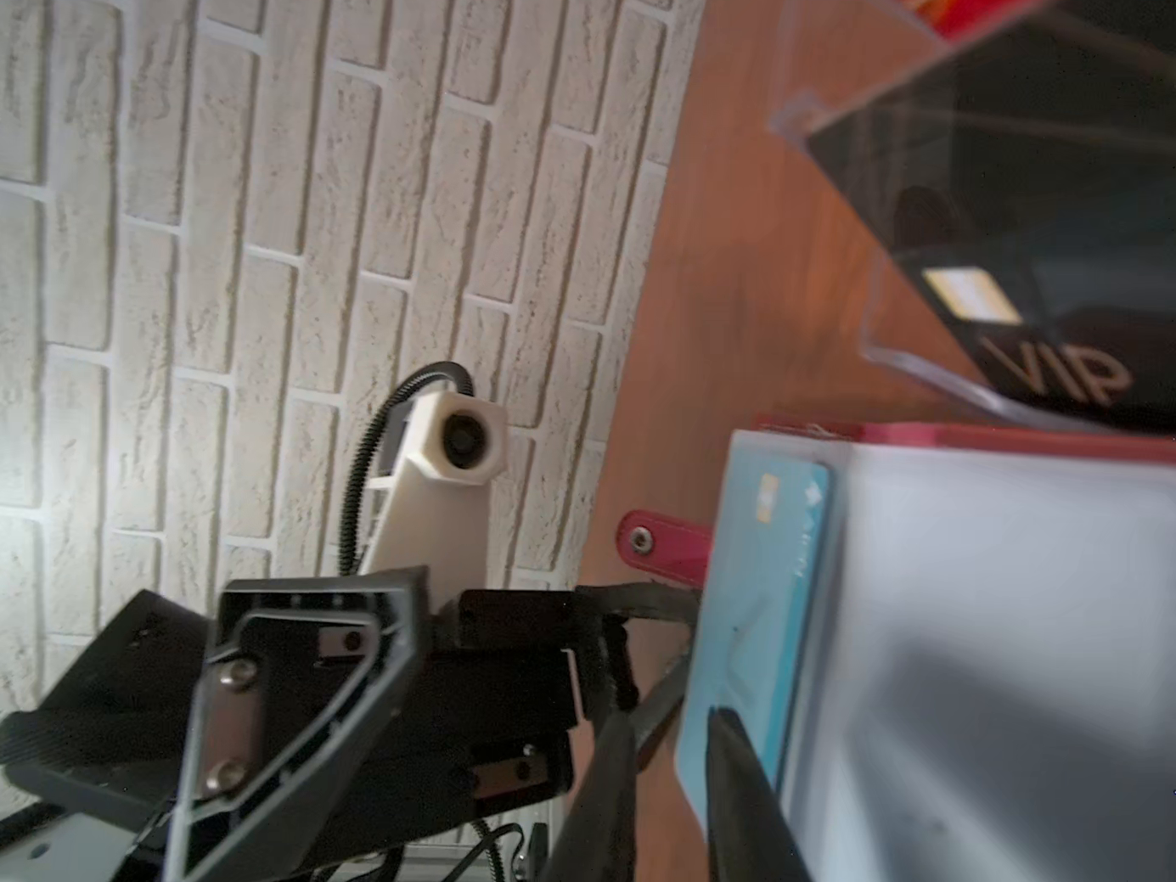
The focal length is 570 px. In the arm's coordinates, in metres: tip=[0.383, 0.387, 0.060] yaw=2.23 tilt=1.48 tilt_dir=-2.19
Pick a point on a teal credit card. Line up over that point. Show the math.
Teal credit card: pixel (773, 497)
Spot straight below the gripper: (808, 757)
Error right in the image ≈ 0.007 m (as if seen from straight overhead; perspective puts the point's pixel left of the landing spot)
Error up in the image ≈ 0.048 m
Image right, in the arm's axes = (cos(yaw), sin(yaw)) = (cos(2.23), sin(2.23)) = (-0.612, 0.790)
Image up, in the arm's axes = (-sin(yaw), cos(yaw)) = (-0.790, -0.612)
Move = error right × image right + error up × image up = 0.007 × (-0.612, 0.790) + 0.048 × (-0.790, -0.612) = (-0.042, -0.024) m
New position = tip + move = (0.383, 0.387) + (-0.042, -0.024) = (0.341, 0.363) m
Distance to move = √((-0.042)² + (-0.024)²) = 0.048 m
Already lined up (within 0.02 m)? 0.048 ≥ 0.02, so no
